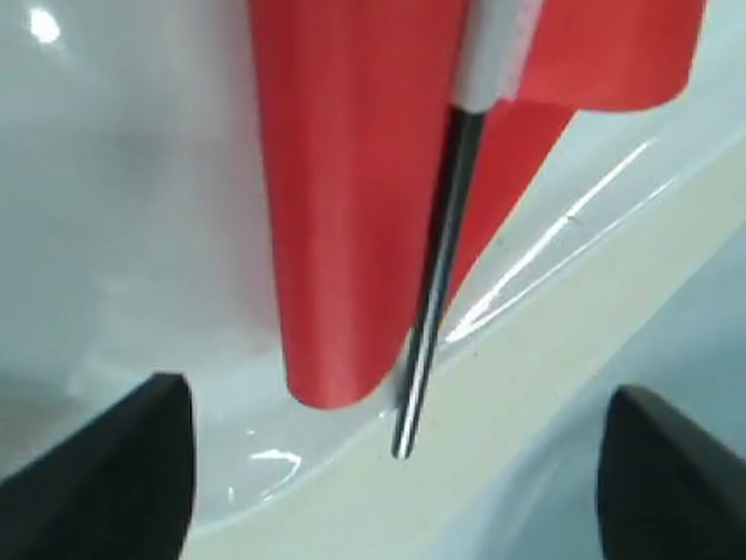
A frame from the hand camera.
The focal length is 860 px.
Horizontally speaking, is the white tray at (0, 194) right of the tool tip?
No

